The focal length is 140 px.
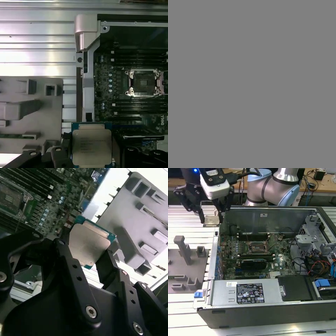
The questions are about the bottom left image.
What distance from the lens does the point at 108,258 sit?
0.14 metres

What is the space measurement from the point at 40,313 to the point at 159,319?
76mm

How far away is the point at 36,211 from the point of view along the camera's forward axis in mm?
334

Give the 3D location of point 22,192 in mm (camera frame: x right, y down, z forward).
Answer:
(-145, -140, 314)

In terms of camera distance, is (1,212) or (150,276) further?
(150,276)

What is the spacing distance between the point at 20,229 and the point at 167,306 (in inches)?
82.15

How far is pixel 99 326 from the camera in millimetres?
64

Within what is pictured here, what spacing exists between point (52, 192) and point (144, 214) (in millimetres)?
236

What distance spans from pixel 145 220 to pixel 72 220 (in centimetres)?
19.3

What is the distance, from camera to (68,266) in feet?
0.27

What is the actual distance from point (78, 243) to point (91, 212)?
7.0 cm

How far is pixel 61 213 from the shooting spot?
0.34 meters

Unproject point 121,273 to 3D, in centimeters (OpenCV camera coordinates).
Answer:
(3.1, 1.8, 11.7)

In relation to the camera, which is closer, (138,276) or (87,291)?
(87,291)

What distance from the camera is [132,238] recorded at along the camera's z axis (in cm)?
39.8

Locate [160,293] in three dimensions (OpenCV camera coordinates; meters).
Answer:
(0.931, 0.502, 1.729)

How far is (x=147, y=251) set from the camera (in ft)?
1.34

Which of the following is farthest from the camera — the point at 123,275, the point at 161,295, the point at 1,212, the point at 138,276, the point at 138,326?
the point at 161,295

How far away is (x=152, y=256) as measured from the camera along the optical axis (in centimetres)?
43.3

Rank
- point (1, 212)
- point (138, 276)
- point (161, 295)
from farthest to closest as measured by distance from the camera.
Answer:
point (161, 295)
point (138, 276)
point (1, 212)

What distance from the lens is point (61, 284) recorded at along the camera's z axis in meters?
0.08

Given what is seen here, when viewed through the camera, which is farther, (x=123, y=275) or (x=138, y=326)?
(x=123, y=275)

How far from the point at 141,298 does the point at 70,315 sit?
0.219 ft
